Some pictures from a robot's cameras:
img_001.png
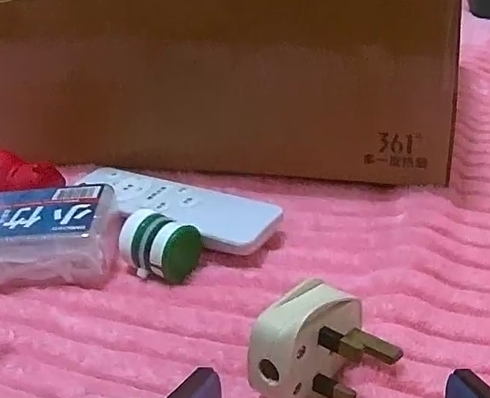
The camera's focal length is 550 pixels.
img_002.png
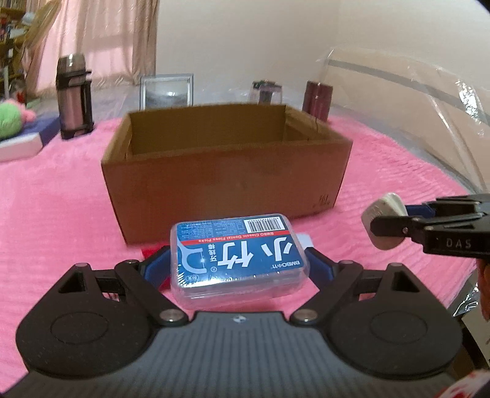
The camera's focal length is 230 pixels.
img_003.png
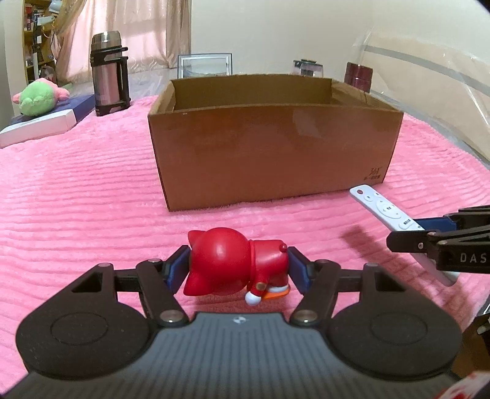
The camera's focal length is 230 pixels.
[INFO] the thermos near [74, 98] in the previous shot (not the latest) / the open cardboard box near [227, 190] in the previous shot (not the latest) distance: 66.6 centimeters
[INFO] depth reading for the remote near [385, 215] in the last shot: 18.6 centimeters
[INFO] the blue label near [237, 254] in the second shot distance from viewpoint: 12.9 centimeters
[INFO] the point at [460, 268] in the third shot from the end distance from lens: 26.9 centimeters
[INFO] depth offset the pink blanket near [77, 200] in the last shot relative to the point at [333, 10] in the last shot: -84.7 centimeters
